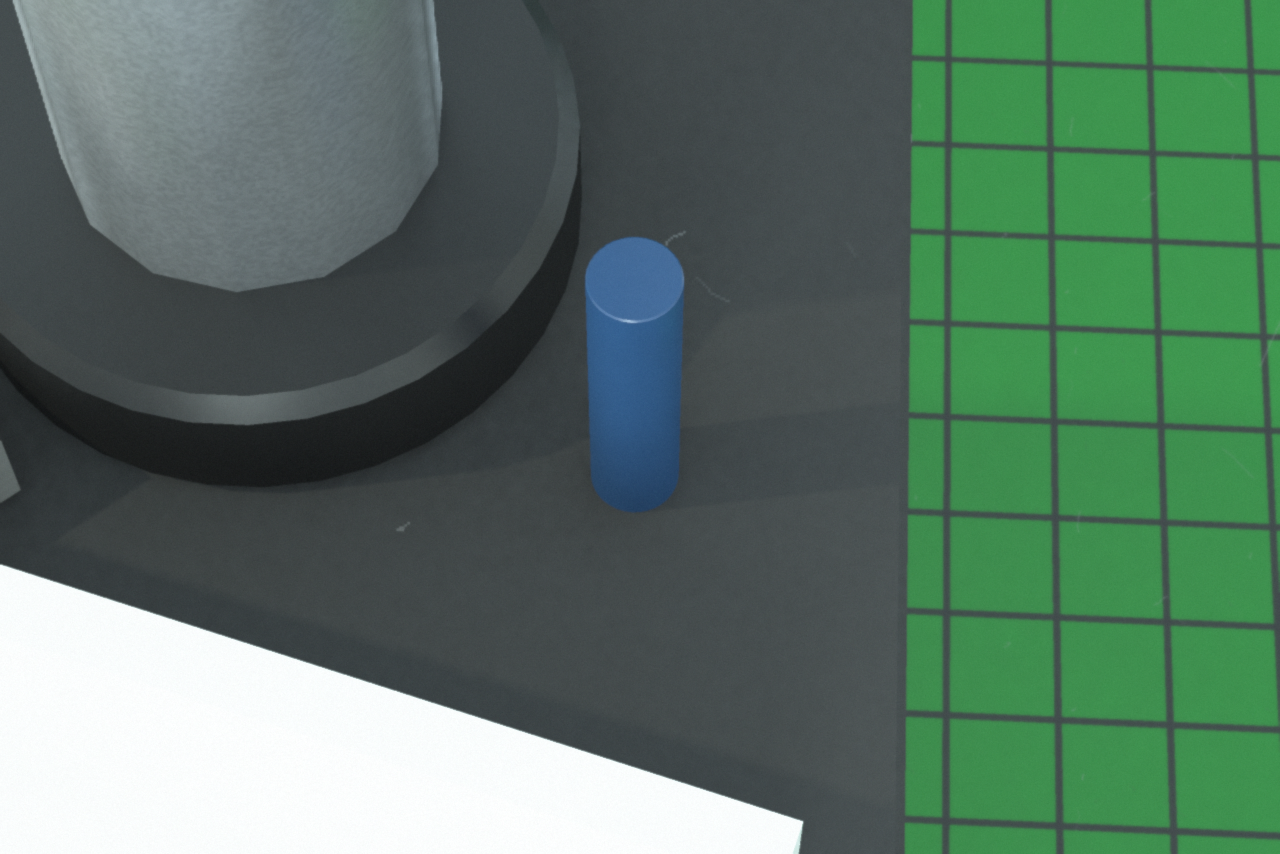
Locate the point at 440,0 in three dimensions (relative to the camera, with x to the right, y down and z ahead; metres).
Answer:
(-0.040, -0.085, 0.632)

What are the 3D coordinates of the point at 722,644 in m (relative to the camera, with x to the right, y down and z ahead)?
(0.016, 0.042, 0.607)

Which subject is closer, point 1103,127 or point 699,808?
point 699,808

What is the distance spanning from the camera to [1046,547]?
132.1cm

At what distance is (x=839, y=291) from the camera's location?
642 mm

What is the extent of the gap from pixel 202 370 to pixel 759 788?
0.430 ft

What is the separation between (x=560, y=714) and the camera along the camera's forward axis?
23.63 inches

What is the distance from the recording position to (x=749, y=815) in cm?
51.2

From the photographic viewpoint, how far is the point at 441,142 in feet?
2.024

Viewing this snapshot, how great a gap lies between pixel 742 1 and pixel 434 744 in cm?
21.9

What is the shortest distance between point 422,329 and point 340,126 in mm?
50

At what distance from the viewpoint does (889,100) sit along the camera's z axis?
66.3 centimetres

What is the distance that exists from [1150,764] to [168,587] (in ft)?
2.418

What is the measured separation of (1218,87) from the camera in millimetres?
1425

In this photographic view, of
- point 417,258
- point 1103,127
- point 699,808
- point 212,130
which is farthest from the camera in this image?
point 1103,127

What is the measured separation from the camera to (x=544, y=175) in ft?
2.013

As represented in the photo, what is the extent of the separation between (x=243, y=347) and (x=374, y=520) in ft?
0.152

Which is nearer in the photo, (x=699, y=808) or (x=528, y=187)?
(x=699, y=808)

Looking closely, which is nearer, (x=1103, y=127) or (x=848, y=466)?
(x=848, y=466)

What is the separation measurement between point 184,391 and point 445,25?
0.095 m

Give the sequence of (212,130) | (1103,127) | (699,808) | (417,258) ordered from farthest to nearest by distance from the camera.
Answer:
(1103,127), (417,258), (212,130), (699,808)

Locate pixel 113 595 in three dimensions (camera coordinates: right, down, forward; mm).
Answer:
(-102, 33, 611)

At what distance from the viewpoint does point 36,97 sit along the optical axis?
62.1 centimetres
